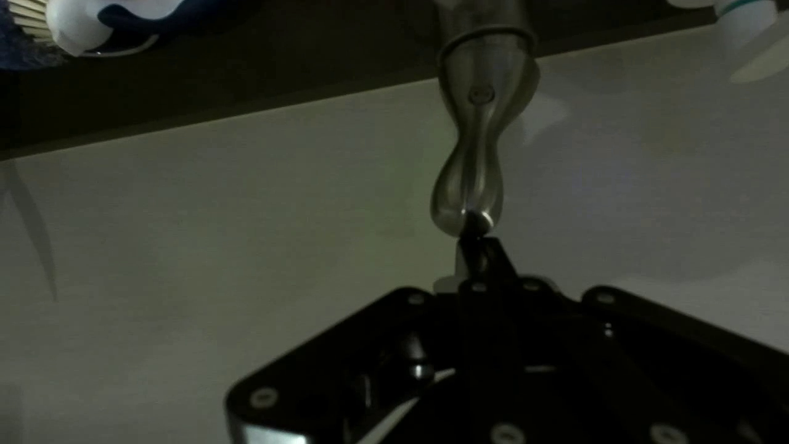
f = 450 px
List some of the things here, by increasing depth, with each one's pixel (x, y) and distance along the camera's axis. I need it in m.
1. brushed metal faucet: [489, 72]; 0.203 m
2. blue and white brush: [35, 33]; 0.308 m

